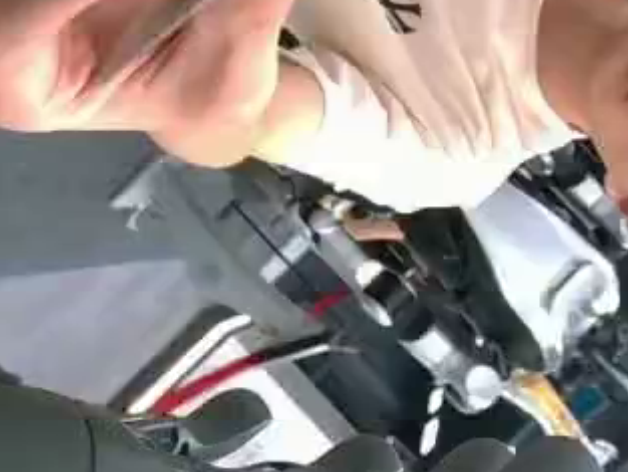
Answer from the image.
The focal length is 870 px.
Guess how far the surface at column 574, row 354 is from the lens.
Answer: roughly 1.966 metres
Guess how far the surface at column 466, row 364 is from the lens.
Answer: roughly 1.779 metres
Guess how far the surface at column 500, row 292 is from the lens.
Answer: roughly 1.850 metres
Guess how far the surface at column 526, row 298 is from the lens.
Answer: roughly 1.845 metres
